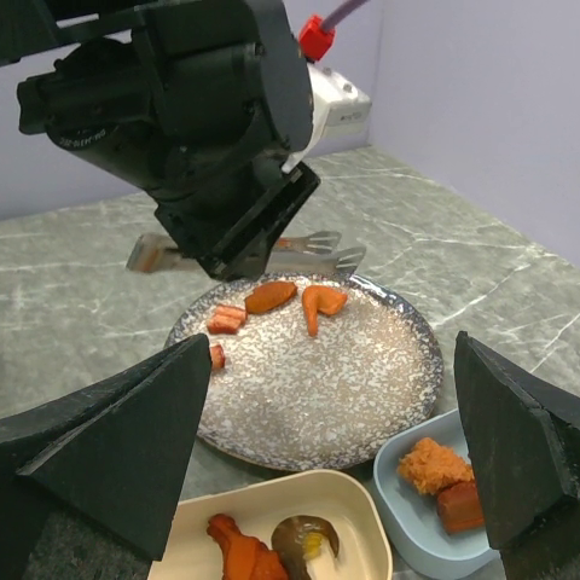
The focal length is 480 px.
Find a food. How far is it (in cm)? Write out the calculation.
Position in the image: (297, 537)
Edge pixels: (281, 558), (334, 530)
Apparent size = sqrt((334 - 281)**2 + (558 - 530)**2) = 60 px
Real size ~ 4.2 cm
Depth = focal length * real size / apparent size = 480 * 4.2 / 60 = 33.6 cm
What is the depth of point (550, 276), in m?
0.643
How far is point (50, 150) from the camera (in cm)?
67.9
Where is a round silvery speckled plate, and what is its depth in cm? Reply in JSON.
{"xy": [297, 401], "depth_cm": 43.8}
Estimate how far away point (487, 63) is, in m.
0.703
